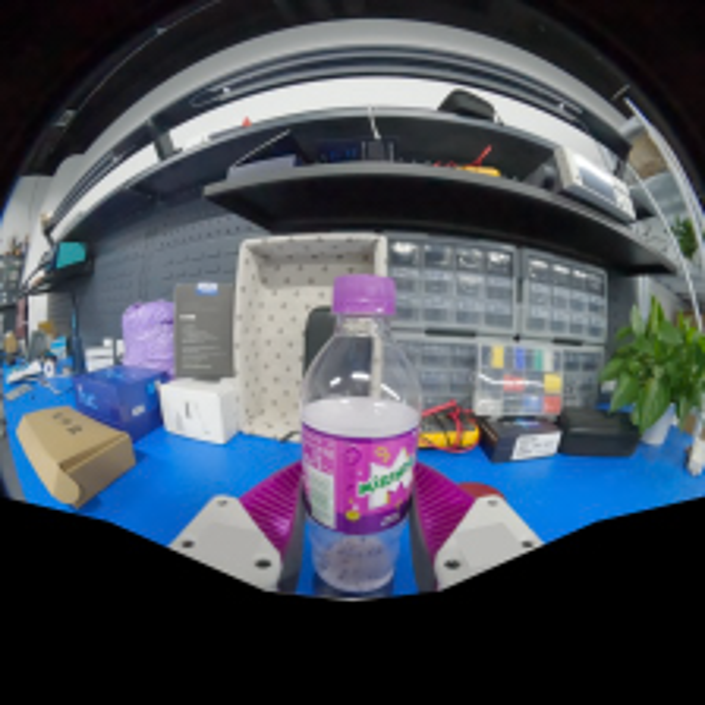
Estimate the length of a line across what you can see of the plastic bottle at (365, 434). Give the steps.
Real size ≈ 4.7 cm
Endpoints: (303, 434), (417, 434)
Apparent size = 417 - 303 = 114 px
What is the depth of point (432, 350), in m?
0.498
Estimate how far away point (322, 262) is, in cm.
48.8
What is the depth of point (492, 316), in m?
0.475
